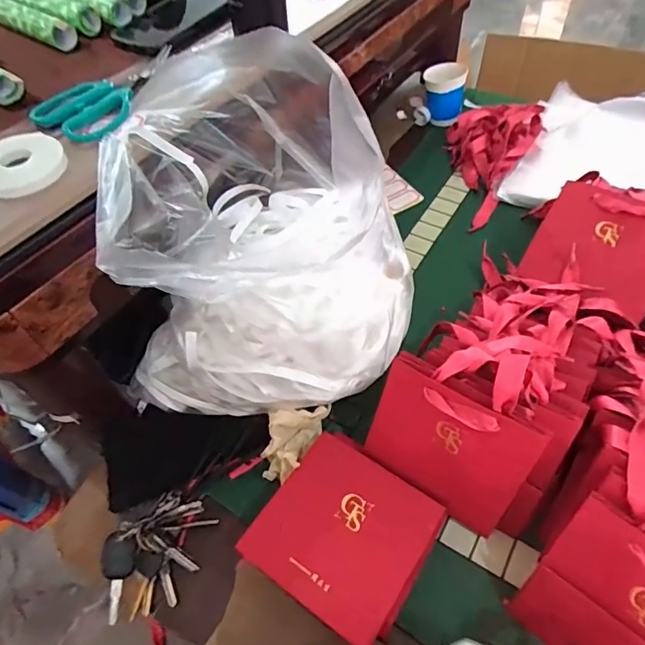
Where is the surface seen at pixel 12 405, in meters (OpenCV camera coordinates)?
(-0.764, 0.205, 1.200)

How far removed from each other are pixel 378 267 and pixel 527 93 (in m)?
1.163

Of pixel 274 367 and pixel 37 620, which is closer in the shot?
pixel 274 367

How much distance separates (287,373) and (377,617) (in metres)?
0.215

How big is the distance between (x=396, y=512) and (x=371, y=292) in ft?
0.672

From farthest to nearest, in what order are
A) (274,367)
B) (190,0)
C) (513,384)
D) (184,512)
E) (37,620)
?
(37,620) → (190,0) → (184,512) → (274,367) → (513,384)

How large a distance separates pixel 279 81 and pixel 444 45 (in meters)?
0.567

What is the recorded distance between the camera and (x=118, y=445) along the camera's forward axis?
528 millimetres

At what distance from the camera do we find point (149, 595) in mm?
456

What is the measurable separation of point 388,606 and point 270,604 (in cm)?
12.0

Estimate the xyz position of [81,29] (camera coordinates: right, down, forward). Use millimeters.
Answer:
(-273, -332, 551)

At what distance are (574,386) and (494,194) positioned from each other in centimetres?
36.8

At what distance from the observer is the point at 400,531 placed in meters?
0.440

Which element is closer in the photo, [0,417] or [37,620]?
[37,620]

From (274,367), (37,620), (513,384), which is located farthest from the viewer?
(37,620)

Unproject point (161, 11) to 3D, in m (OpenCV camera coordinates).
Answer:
(-0.206, -0.398, 0.624)

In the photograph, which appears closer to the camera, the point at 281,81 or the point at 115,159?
the point at 115,159

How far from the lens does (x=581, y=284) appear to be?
1.811 ft

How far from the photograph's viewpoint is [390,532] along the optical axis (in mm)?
441

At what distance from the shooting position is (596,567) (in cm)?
37.8

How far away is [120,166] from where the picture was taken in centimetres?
39.9

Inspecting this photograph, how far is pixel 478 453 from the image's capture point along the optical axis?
1.402ft

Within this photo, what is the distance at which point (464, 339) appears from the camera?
1.670ft
